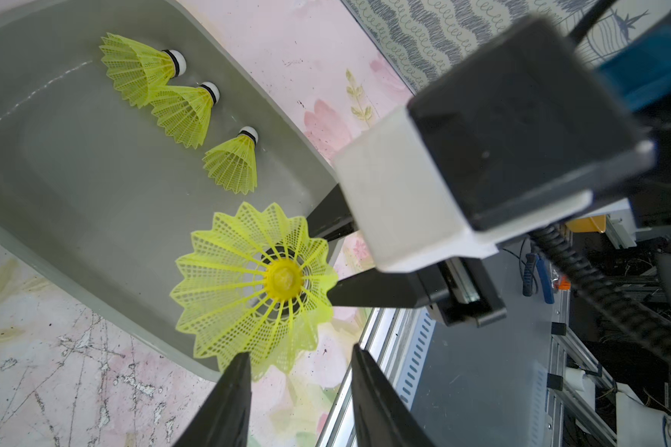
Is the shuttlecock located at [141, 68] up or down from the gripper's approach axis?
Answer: up
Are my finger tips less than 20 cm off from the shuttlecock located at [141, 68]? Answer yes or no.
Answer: no
